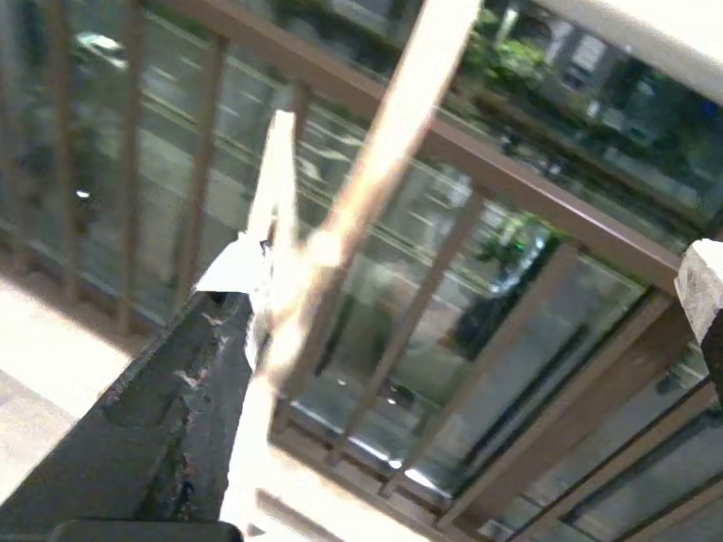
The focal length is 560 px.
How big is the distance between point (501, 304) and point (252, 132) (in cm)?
40.1

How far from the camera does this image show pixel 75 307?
1.216 metres

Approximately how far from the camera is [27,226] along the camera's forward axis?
1170 millimetres

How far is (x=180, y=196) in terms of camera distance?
912mm

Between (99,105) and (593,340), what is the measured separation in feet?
2.544

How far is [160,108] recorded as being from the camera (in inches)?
32.05

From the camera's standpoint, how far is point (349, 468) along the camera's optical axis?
107.8 centimetres

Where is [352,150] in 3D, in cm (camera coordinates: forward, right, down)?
(70.5, -0.9, -15.0)

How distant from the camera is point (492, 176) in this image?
613 mm

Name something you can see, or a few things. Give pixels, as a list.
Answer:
- blurred hanger wire [364, 180]

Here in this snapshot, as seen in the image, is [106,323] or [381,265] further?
[106,323]

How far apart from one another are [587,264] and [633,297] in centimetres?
6.8

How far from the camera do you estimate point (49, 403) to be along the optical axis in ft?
4.404

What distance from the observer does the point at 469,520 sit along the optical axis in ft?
3.324

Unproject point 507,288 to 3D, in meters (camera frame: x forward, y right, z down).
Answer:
(0.705, 0.189, 0.023)

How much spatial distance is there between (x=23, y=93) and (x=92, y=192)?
0.568 ft

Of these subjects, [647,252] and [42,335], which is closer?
[647,252]

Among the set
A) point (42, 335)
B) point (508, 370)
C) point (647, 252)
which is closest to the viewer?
point (647, 252)
